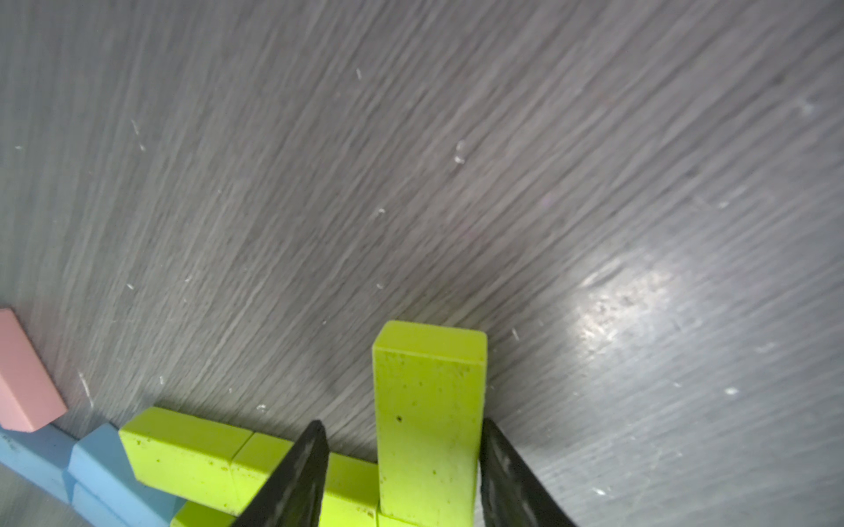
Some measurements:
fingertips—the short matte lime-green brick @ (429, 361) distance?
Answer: roughly 38 millimeters
